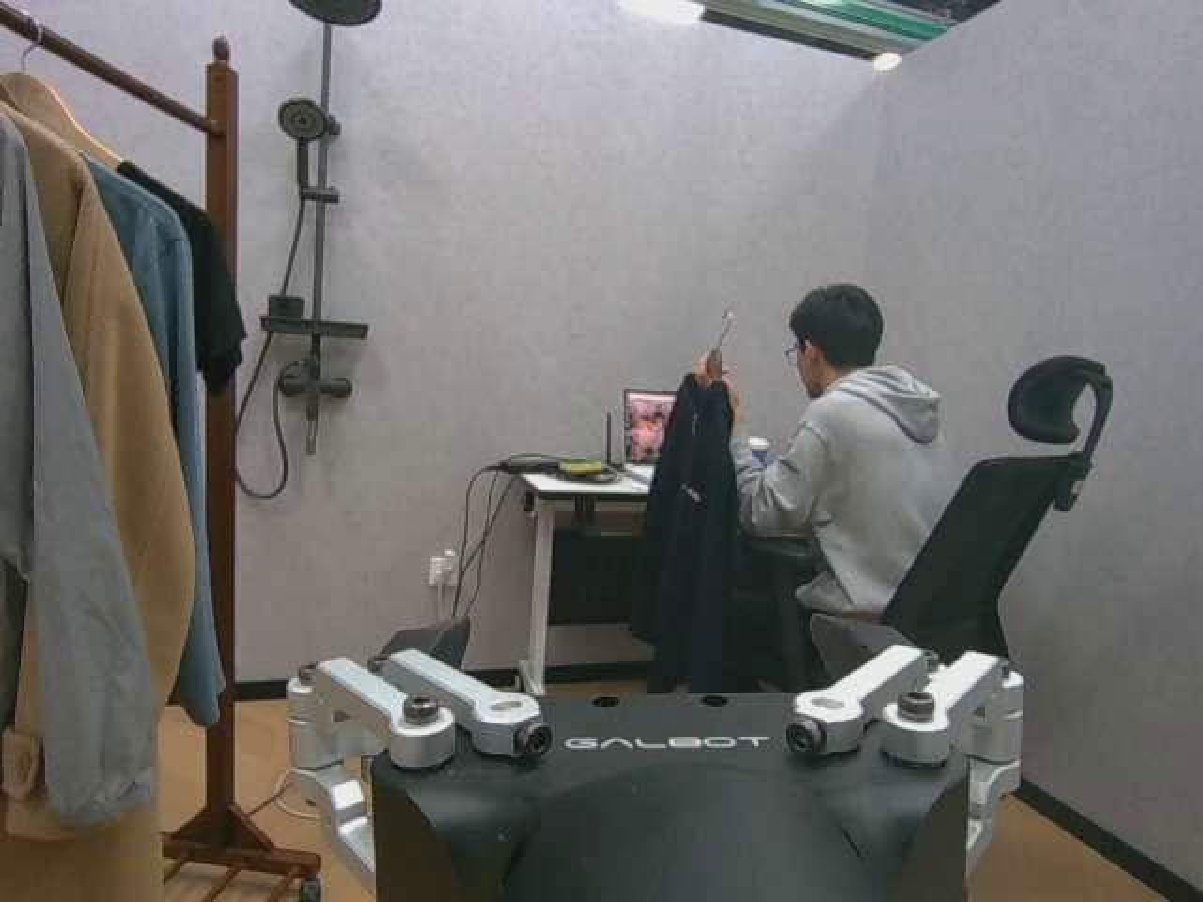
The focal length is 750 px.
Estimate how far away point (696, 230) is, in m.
2.441
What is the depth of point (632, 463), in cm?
229.8
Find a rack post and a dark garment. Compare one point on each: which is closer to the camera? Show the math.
Rack post: pixel (218, 472), depth ≈ 133.1 cm
Dark garment: pixel (687, 536), depth ≈ 152.9 cm
Compare the depths: 133.1 < 152.9
Answer: rack post
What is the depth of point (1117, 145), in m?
1.766
